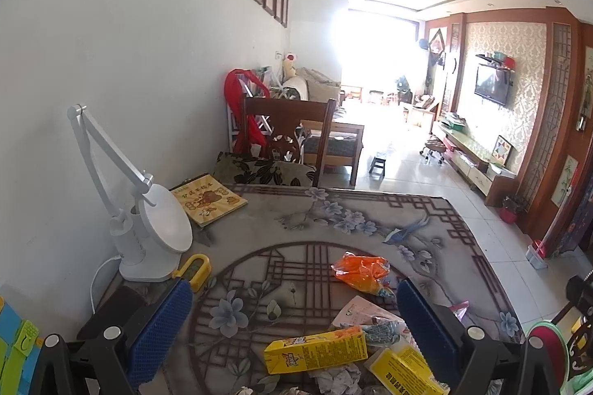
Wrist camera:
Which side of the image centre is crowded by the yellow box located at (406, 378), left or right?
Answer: right
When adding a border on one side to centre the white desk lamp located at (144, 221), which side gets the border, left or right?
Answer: left
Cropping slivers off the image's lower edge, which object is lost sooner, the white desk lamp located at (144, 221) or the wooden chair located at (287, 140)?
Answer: the white desk lamp
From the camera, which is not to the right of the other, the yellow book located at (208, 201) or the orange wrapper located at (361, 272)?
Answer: the yellow book
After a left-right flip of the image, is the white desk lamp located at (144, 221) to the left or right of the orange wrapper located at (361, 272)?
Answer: right
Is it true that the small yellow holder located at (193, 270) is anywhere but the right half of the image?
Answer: yes
